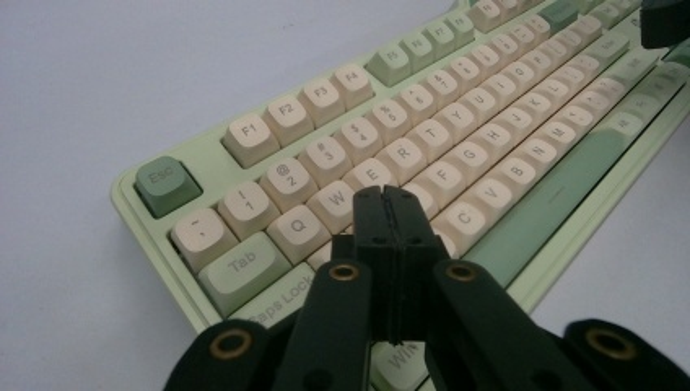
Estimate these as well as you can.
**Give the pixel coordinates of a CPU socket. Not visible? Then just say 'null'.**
null

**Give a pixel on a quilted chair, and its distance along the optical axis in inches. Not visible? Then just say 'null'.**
null

